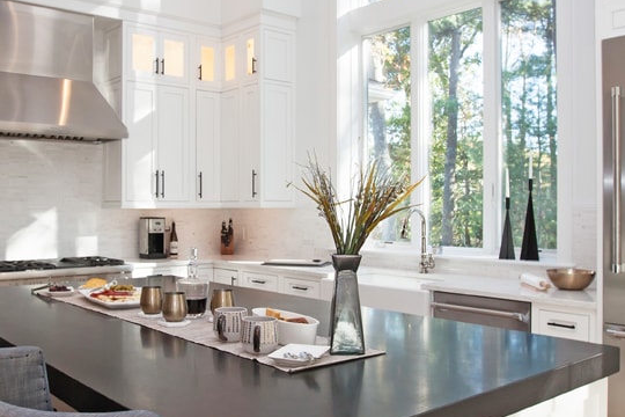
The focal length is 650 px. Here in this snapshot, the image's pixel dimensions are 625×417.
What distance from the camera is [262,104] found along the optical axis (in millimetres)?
5249

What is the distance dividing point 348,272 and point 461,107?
10.5 ft

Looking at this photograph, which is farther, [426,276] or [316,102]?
[316,102]

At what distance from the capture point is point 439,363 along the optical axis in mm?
1621

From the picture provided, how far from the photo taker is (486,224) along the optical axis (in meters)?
4.33

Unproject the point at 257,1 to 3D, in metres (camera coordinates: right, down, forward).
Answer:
(-0.46, -1.67, 5.25)

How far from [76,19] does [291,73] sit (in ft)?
5.78

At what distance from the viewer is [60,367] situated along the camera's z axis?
148cm

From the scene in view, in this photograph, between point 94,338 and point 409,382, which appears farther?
point 94,338

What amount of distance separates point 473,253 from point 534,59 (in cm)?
127

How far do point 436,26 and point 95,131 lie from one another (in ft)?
8.45

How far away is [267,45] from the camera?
531 cm

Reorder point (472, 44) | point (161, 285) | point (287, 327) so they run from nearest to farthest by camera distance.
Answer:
point (287, 327)
point (161, 285)
point (472, 44)

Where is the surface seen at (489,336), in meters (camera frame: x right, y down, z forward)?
(0.51, 0.38, 1.97)

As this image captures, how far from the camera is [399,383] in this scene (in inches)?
55.6

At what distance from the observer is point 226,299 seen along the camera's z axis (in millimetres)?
2301

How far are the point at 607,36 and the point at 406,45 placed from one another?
1987 millimetres

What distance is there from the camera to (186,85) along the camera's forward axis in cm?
540

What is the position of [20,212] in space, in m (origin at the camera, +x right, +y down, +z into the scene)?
(-2.27, 0.03, 4.85)

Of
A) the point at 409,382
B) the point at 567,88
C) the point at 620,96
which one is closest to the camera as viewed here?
the point at 409,382

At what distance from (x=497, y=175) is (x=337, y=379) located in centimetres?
310

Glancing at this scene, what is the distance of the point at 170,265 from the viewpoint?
5.14m

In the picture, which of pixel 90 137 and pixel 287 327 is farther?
pixel 90 137
